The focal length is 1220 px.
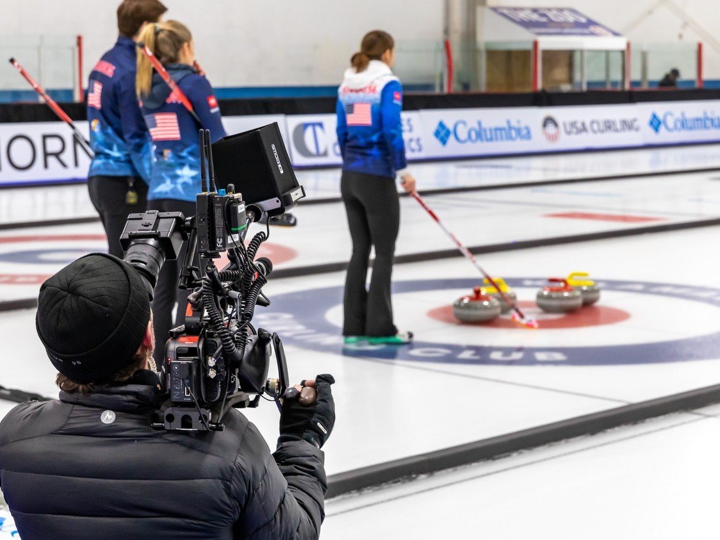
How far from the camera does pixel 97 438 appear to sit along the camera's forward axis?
2200mm

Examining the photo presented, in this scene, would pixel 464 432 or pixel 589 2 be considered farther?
pixel 589 2

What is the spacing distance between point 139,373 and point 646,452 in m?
3.22

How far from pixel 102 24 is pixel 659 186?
38.7 feet

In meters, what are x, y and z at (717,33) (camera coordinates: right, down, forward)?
(9.74, -6.44, 33.27)

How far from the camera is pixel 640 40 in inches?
1247

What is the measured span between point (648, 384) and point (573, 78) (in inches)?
910

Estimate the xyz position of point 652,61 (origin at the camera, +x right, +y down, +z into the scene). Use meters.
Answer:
(6.88, -4.91, 28.75)

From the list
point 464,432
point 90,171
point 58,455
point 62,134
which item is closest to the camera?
point 58,455

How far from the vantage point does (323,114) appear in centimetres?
1995

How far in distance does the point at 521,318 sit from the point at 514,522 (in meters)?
3.74

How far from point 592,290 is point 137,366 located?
637 centimetres

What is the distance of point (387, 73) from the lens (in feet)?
22.2

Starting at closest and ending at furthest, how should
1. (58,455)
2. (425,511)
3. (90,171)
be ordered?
(58,455)
(425,511)
(90,171)

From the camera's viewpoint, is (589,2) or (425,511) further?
(589,2)

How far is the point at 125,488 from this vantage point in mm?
2158

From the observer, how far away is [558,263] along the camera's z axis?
34.5ft

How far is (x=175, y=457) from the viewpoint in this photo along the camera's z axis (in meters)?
2.16

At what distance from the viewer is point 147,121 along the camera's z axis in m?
5.77

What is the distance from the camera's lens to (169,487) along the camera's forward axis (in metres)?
2.15

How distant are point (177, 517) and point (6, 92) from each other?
1733 cm

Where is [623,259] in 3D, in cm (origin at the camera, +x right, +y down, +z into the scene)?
(231, -10, 1072)

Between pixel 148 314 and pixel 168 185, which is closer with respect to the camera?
pixel 148 314
